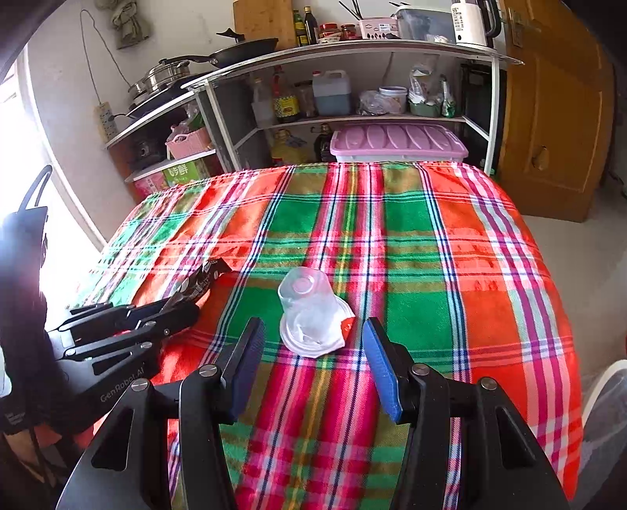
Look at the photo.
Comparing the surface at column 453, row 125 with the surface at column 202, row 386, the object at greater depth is the surface at column 453, row 125.
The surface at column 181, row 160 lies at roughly 873 mm from the camera.
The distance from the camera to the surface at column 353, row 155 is 786 mm.
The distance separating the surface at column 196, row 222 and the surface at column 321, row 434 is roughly 258 mm.
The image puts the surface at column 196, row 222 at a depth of 265 mm.
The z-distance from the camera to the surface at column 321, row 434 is 104 mm.
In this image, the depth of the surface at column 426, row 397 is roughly 62 mm.
